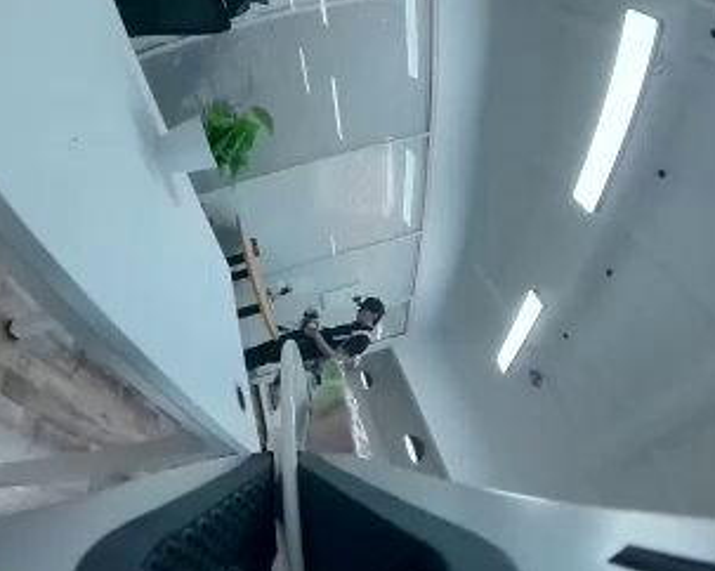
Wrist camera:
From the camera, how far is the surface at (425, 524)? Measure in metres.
0.068 metres, roughly.
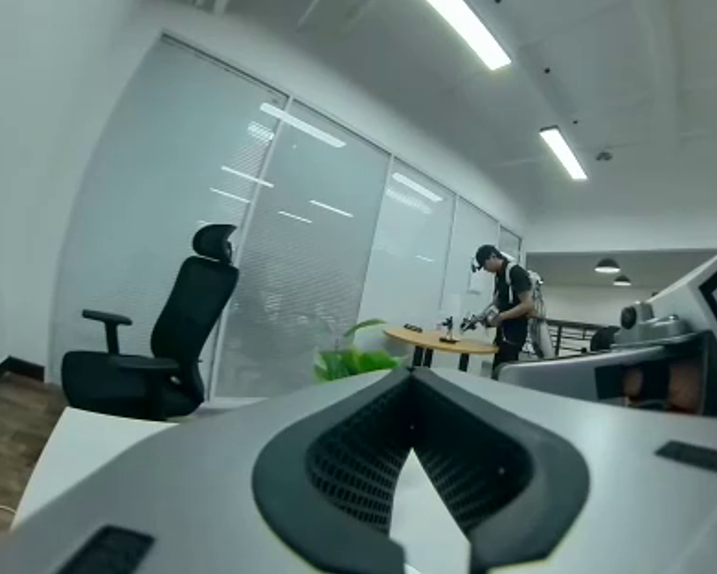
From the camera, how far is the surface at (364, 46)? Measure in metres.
2.232 metres, roughly.
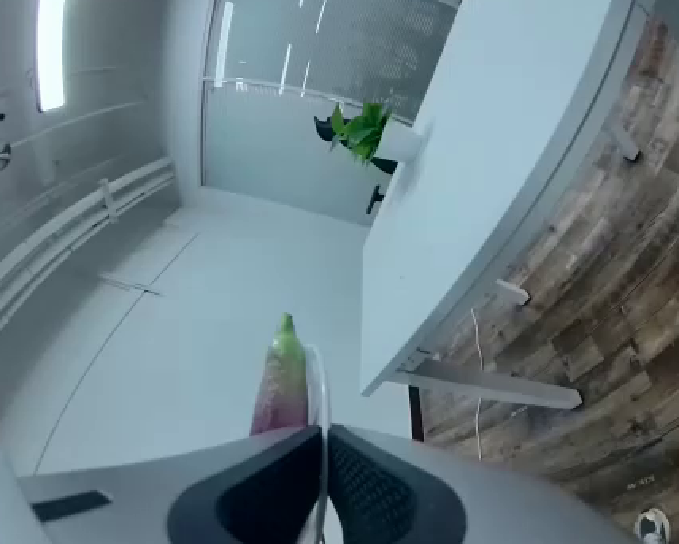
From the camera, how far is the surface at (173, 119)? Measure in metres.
2.076 metres, roughly.
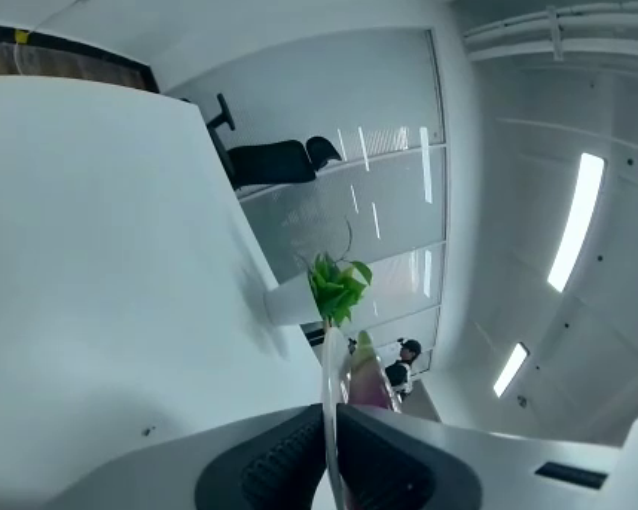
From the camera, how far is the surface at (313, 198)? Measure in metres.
2.141 metres, roughly.
